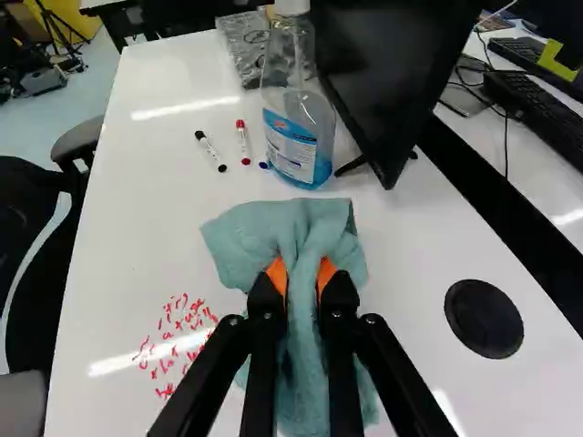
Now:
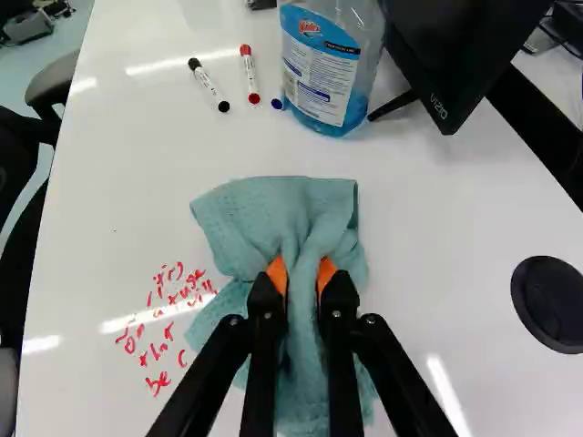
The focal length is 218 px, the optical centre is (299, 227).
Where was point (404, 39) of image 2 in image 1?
[354, 121]
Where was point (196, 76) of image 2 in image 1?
[201, 144]
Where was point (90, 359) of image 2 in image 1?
[110, 375]
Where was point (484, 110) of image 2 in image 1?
[424, 165]
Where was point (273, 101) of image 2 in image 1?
[261, 163]
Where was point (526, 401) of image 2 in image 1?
[460, 398]
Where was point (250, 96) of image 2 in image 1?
[243, 159]
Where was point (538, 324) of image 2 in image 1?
[469, 335]
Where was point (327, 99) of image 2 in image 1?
[299, 166]
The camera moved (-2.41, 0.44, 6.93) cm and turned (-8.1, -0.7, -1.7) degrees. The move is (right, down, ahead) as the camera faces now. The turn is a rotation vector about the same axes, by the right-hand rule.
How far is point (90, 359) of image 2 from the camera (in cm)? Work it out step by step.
Match in image 1: (110, 375)
Lens distortion: too large to triangulate
Depth by eye ≈ 19.1 cm
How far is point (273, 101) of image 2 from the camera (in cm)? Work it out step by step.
Match in image 1: (261, 163)
Lens distortion: small
Without the rotation = (261, 163) rotated by (8.1, 0.7, 1.7) degrees = (264, 127)
Disparity in y = 127 - 101 = 26 px
Pixels from centre = 127 - 227 = -100 px
Depth = (focal length × move down - pixels from centre × move ahead) / disparity = (218 × 0.44 - (-100) × 6.93) / 26 = (95.92 - (-693)) / 26 = 788.92 / 26 = 30.3 cm
